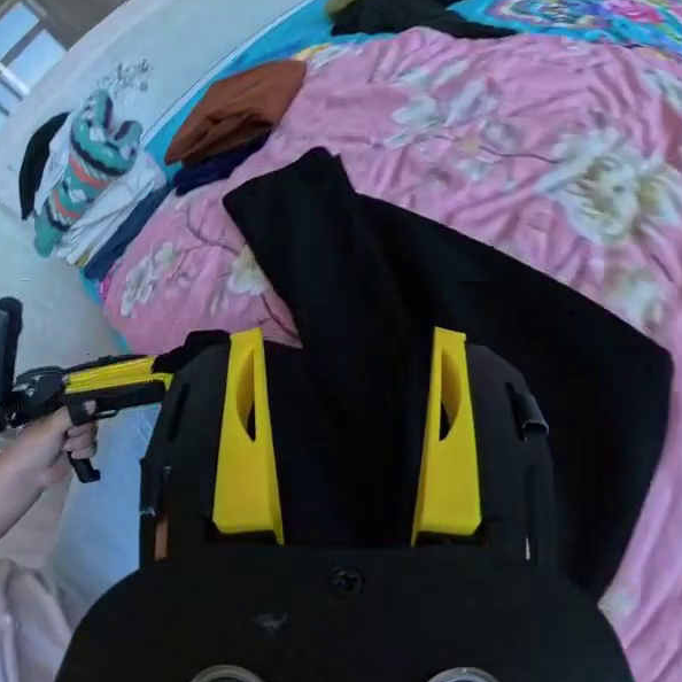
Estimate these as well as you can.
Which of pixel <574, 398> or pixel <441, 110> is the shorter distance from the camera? pixel <574, 398>
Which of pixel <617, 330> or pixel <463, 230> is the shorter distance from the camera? pixel <617, 330>
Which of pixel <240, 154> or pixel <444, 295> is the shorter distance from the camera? pixel <444, 295>
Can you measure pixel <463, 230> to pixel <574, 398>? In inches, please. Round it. 7
